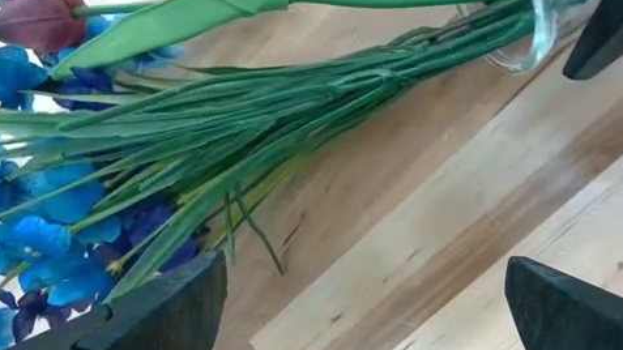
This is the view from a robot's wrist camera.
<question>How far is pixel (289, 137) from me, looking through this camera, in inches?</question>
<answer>6.2in</answer>
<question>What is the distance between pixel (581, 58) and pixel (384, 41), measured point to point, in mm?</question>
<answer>89mm</answer>
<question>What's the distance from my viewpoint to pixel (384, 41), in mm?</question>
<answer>192mm</answer>
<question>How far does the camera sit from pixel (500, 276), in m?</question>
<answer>0.166m</answer>
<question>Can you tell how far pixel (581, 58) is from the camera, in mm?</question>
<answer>120mm</answer>
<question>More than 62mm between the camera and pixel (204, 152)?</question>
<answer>yep</answer>
